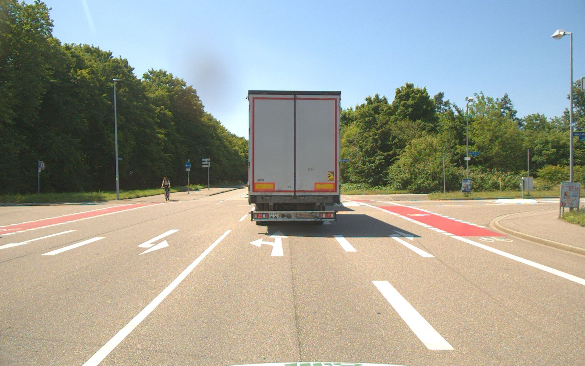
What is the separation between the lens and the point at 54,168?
4616cm

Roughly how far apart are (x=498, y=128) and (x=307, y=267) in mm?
40492

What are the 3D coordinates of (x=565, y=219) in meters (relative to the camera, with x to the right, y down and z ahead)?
(8.69, 1.22, 15.96)

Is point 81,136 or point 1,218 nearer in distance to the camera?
point 1,218

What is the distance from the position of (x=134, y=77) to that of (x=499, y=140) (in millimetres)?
42978

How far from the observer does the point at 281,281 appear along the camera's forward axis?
24.5 feet

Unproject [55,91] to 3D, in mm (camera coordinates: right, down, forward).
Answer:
(-23046, -8028, 46970)

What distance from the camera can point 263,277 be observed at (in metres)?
7.67

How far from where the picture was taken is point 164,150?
7584 cm

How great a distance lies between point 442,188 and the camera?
138 feet

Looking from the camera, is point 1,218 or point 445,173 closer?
point 1,218

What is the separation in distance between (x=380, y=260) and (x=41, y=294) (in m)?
5.67

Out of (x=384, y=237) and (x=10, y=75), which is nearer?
(x=384, y=237)

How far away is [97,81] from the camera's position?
55578mm

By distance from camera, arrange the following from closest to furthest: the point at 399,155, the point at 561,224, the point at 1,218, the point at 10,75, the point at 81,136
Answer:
the point at 1,218
the point at 561,224
the point at 10,75
the point at 399,155
the point at 81,136

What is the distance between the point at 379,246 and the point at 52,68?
4270cm

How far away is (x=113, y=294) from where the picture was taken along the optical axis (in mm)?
6400

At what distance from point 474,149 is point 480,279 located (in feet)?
128

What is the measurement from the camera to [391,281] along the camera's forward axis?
24.2 ft

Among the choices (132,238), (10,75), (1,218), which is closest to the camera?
(132,238)

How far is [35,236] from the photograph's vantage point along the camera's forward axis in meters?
13.2

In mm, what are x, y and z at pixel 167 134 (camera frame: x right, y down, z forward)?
(-20598, -6944, 78210)

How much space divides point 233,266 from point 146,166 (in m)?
56.1
